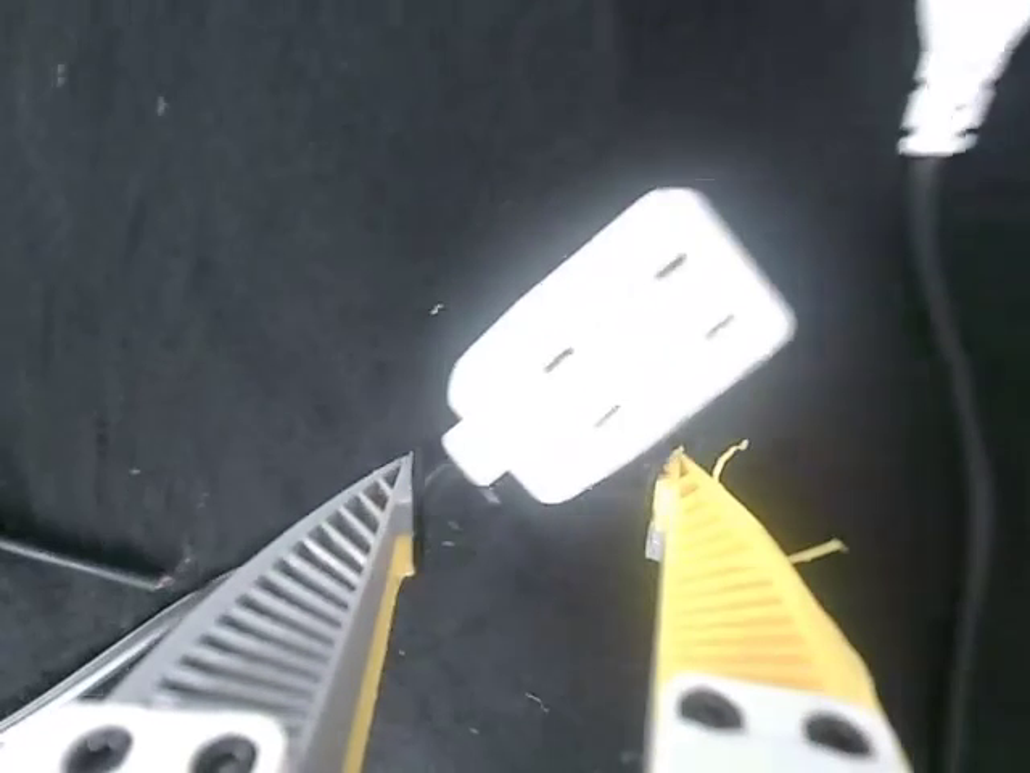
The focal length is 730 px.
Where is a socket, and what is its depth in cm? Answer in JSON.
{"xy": [620, 347], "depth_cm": 13.5}
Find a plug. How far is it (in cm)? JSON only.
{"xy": [964, 71], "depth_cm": 12.3}
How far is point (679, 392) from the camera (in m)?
0.136
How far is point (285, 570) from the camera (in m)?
0.098
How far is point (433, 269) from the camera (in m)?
0.133
